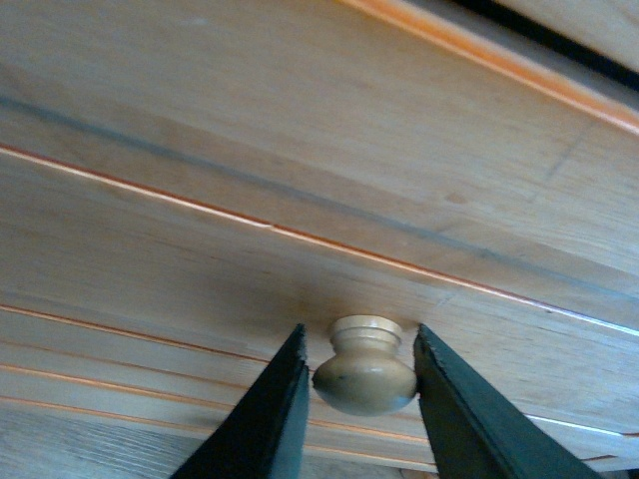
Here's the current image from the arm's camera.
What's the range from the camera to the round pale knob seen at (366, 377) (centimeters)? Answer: 8.4
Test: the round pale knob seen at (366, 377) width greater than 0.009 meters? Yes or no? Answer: Yes
